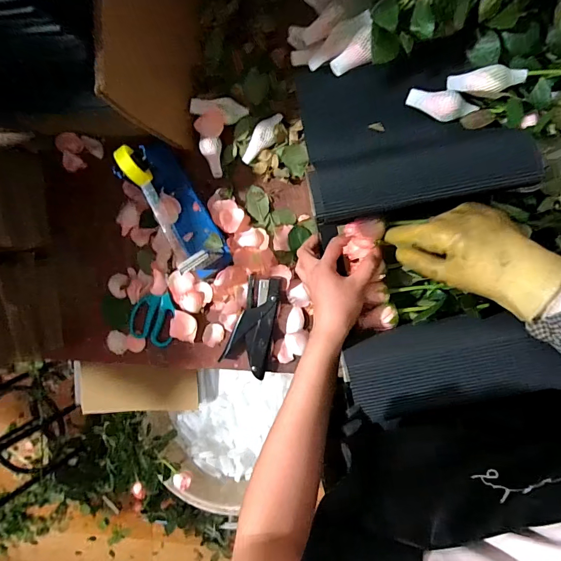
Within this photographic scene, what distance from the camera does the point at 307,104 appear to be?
485 millimetres

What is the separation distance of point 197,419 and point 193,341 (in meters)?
0.711

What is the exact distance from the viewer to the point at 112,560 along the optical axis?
62.71 inches

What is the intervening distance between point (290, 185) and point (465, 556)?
467 millimetres

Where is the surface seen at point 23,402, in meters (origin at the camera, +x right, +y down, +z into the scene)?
(-1.036, 0.491, 1.502)

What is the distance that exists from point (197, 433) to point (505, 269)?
1.085 metres

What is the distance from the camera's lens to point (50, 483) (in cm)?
150.6

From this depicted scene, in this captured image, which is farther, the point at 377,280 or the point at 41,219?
the point at 41,219

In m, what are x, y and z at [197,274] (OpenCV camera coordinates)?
(-0.124, -0.010, 0.560)

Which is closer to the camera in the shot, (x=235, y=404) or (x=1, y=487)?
(x=235, y=404)

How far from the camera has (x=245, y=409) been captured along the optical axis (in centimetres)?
115.9

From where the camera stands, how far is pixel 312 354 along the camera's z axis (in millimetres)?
428

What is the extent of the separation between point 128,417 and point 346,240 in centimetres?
94.6

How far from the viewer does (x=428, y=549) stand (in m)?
0.202

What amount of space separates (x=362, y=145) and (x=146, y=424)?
1.001 m

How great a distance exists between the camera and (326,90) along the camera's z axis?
48.1cm

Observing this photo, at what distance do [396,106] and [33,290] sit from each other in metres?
0.586

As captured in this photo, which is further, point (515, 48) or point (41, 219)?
point (41, 219)

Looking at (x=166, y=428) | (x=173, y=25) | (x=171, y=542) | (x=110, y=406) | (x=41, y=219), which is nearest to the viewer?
(x=173, y=25)

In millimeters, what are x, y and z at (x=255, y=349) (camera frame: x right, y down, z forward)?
(-37, 104, 563)

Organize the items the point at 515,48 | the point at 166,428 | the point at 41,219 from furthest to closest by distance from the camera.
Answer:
1. the point at 166,428
2. the point at 41,219
3. the point at 515,48

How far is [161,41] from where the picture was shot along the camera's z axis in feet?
1.679

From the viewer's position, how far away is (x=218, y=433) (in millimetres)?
1189
